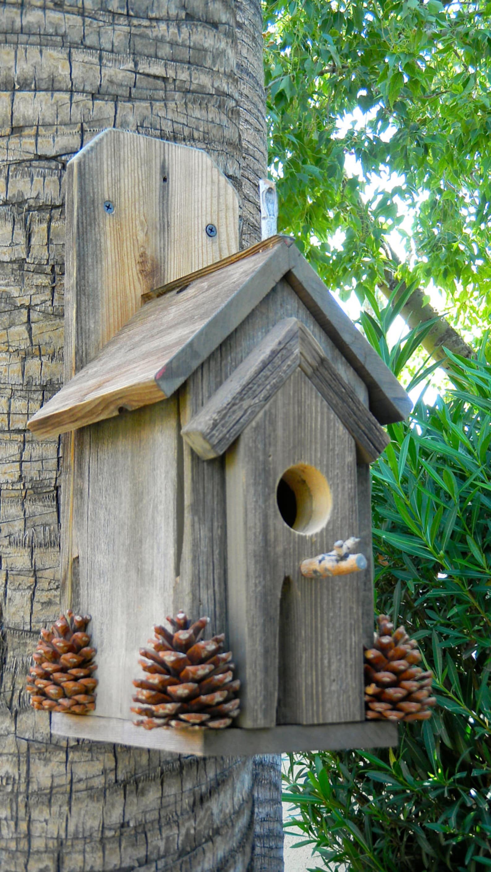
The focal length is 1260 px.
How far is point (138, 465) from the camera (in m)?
0.824
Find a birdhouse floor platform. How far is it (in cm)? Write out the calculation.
Pixel: (227, 738)
Edge pixels: (51, 730), (397, 740)
Size in the image = √((397 − 51)² + (740 − 730)²) = 346 px
Actual size ≈ 21.0 cm
Depth = focal length × actual size / size in the image = 1260 × 21.0 / 346 = 76.5 cm
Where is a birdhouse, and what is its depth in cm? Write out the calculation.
Pixel: (213, 453)
Edge pixels: (147, 139), (274, 750)
Size in the image = √((274 − 147)² + (750 − 139)²) = 624 px
Actual size ≈ 40.0 cm
Depth = focal length × actual size / size in the image = 1260 × 40.0 / 624 = 80.8 cm
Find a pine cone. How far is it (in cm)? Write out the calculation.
Pixel: (186, 679)
Edge pixels: (179, 612), (193, 728)
Size in the image = √((193 − 179)² + (728 − 612)²) = 117 px
Actual size ≈ 6.7 cm
Depth = focal length × actual size / size in the image = 1260 × 6.7 / 117 = 72.2 cm
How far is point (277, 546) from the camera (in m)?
0.768
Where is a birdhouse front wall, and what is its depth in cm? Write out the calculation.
Pixel: (268, 560)
Edge pixels: (294, 372), (296, 723)
Size in the image = √((296 − 294)² + (723 − 372)²) = 351 px
Actual size ≈ 21.6 cm
Depth = focal length × actual size / size in the image = 1260 × 21.6 / 351 = 77.5 cm
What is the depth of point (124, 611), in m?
0.826
